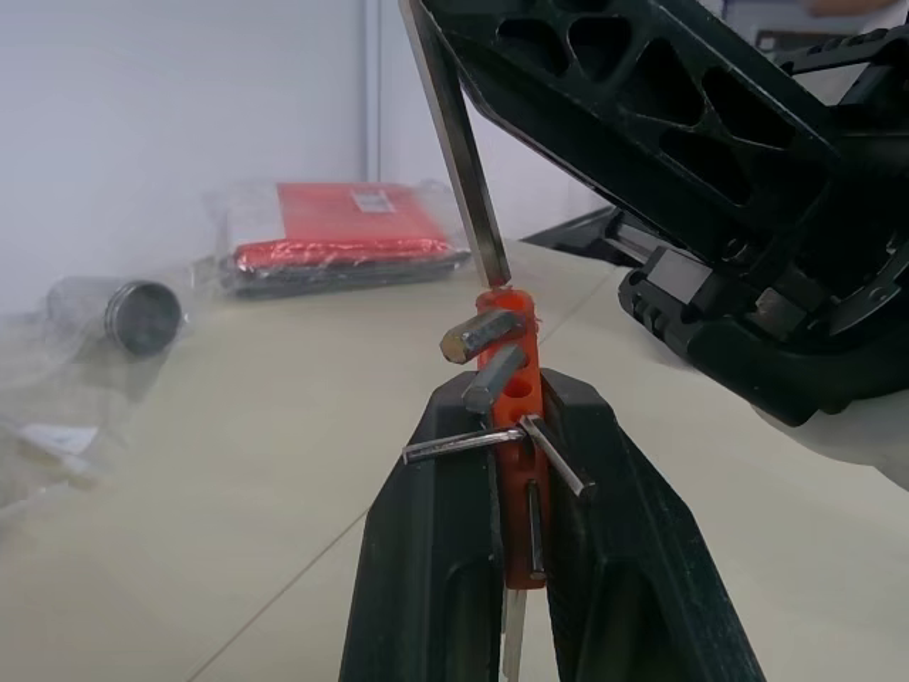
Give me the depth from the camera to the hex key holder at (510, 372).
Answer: About 3.1 inches.
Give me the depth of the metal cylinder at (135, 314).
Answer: About 16.2 inches.
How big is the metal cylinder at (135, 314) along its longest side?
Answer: It measures roughly 4.1 inches.
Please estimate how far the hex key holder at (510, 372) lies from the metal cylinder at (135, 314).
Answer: Best guess: 16.3 inches.
